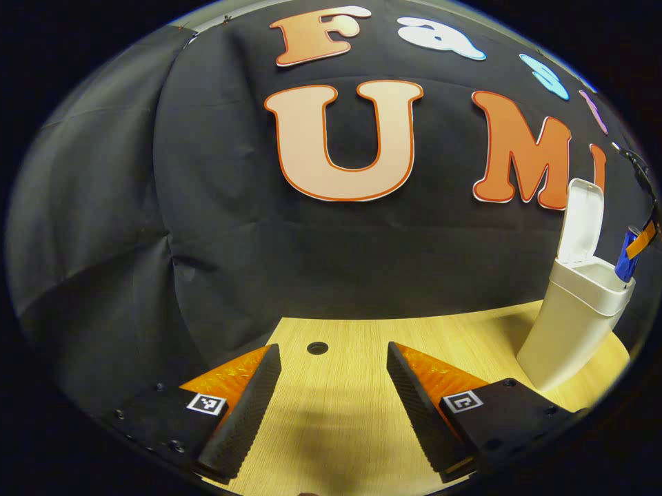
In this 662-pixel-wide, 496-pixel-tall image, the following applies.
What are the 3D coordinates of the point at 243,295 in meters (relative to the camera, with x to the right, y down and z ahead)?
(-0.242, 0.149, 0.560)

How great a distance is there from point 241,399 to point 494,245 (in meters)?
0.622

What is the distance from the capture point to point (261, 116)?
16.84 inches

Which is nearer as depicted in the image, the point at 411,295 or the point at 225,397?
the point at 225,397

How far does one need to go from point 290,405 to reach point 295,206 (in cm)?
52.5

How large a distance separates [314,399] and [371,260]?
1.335 ft

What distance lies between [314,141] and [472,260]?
51.4 centimetres

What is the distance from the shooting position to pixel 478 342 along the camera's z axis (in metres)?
0.466

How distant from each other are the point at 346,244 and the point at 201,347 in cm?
50.8

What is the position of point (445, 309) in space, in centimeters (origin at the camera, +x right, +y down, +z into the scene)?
(35.3, 21.5, 59.3)

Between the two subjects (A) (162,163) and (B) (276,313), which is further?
(B) (276,313)

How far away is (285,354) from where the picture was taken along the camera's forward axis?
53.2 centimetres

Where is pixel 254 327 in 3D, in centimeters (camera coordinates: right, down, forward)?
(-23.3, 27.2, 59.9)

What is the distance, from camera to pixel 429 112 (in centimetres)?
35.4

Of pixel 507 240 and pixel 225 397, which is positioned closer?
pixel 225 397

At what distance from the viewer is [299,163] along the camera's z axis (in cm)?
45.4

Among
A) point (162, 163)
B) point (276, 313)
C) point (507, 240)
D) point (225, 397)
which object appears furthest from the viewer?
point (276, 313)

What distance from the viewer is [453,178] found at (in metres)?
0.414

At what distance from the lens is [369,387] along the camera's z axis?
15.84 inches

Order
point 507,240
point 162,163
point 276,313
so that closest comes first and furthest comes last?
point 162,163 → point 507,240 → point 276,313

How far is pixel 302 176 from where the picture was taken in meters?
0.466

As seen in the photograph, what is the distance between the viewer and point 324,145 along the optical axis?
0.429 m

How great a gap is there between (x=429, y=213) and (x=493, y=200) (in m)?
0.174
